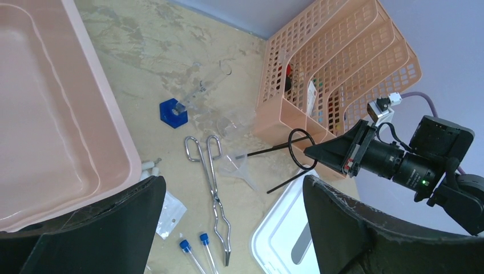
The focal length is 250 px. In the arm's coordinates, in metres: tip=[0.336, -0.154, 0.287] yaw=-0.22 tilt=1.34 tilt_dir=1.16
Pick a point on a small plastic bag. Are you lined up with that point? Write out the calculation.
Small plastic bag: pixel (173, 209)
Where the gripper would land if it went straight down: (118, 222)
Gap right in the picture ≈ 0.078 m
Gap up in the picture ≈ 0.025 m
Picture right, in the arm's axes = (cos(yaw), sin(yaw)) = (cos(-0.22), sin(-0.22)) = (0.976, -0.218)
Picture up, in the arm's axes = (-sin(yaw), cos(yaw)) = (0.218, 0.976)
Move = gap right × picture right + gap up × picture up = 0.078 × (0.976, -0.218) + 0.025 × (0.218, 0.976) = (0.082, 0.007) m
Goal = tip + move = (0.336, -0.154) + (0.082, 0.007) = (0.418, -0.147) m
Length of the move = √(0.082² + 0.007²) = 0.082 m
Lined up (within 0.02 m)? 0.082 ≥ 0.02, so no
